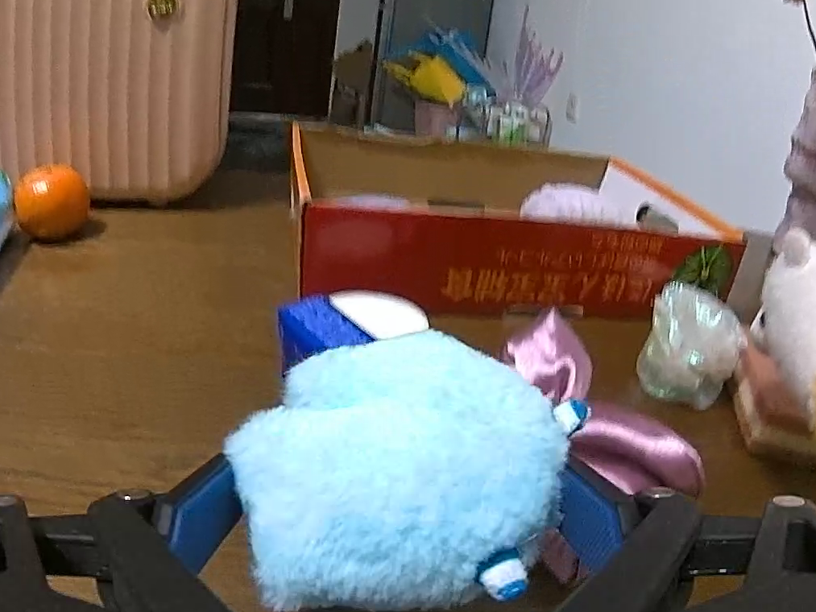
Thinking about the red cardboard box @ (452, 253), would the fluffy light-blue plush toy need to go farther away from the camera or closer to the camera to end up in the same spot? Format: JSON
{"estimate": "farther"}
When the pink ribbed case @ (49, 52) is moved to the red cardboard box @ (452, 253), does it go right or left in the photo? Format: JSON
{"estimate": "right"}
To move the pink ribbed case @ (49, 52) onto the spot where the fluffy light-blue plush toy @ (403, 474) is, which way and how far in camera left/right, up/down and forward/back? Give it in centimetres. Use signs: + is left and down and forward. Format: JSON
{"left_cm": -28.8, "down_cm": 25.0, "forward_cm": -28.0}
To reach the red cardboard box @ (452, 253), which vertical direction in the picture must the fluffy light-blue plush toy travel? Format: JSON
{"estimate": "up"}
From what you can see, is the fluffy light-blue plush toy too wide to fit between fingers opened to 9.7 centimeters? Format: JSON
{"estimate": false}
